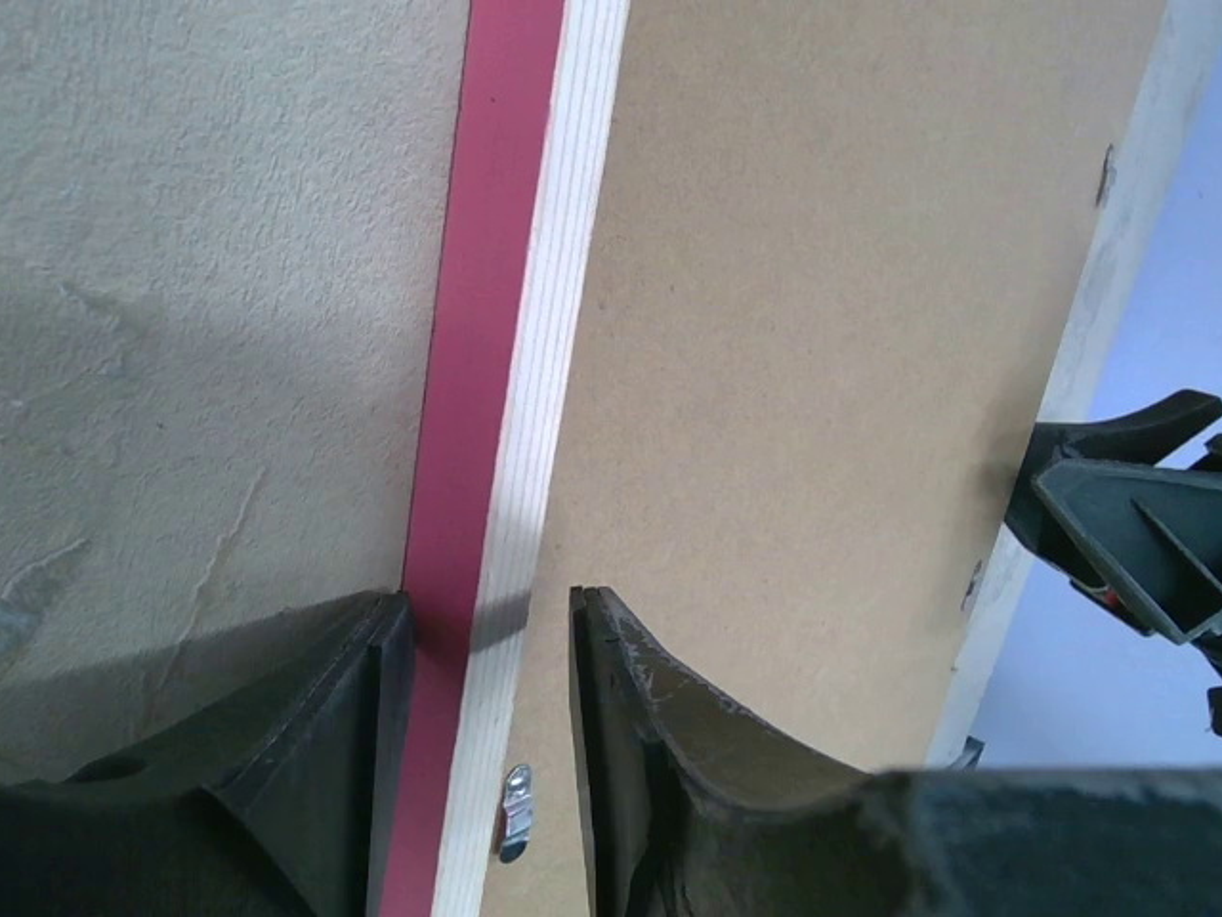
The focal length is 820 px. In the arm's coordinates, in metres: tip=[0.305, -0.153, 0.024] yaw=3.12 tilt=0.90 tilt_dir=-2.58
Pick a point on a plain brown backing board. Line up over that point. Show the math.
Plain brown backing board: pixel (846, 211)
Going straight down, the gripper lands at: (492, 605)
Error right in the image ~ 0.130 m
Error up in the image ~ 0.061 m
Image right, in the arm's axes = (cos(yaw), sin(yaw)) = (cos(3.12), sin(3.12)) = (-1.000, 0.022)
Image up, in the arm's axes = (-sin(yaw), cos(yaw)) = (-0.022, -1.000)
Move = error right * image right + error up * image up = 0.130 * (-1.000, 0.022) + 0.061 * (-0.022, -1.000) = (-0.131, -0.058) m
Goal = tip + move = (0.305, -0.153) + (-0.131, -0.058) = (0.174, -0.211) m
Distance to move = sqrt((-0.131)**2 + (-0.058)**2) = 0.143 m
Already lined up (within 0.02 m)? 0.143 >= 0.02, so no
